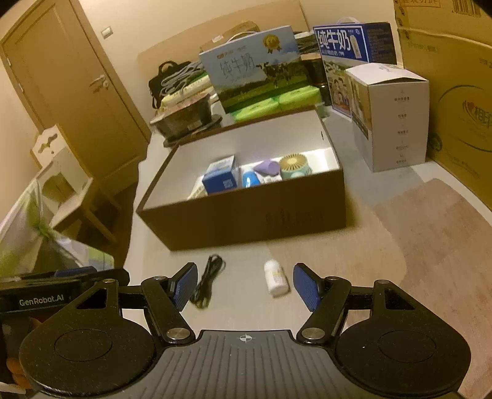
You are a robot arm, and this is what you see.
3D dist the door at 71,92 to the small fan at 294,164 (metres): 1.948
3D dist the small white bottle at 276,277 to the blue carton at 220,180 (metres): 0.237
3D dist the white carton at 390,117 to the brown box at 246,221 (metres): 0.314
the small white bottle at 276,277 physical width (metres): 0.028
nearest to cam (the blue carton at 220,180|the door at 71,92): blue carton
